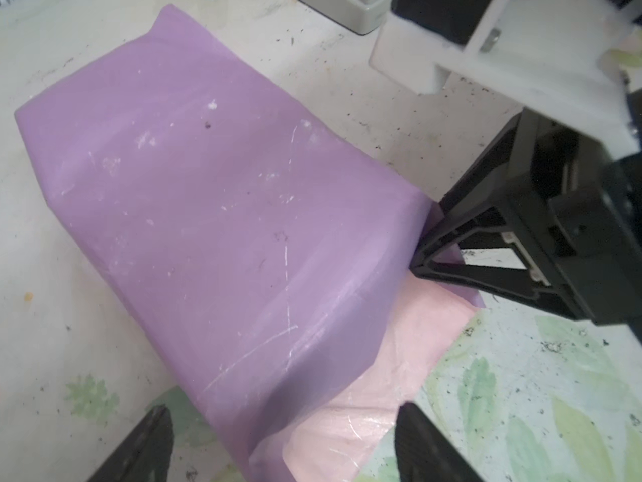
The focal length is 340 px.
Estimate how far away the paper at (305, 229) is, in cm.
15.7
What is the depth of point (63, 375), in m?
0.213
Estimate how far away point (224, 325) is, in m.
0.141
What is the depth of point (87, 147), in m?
0.186
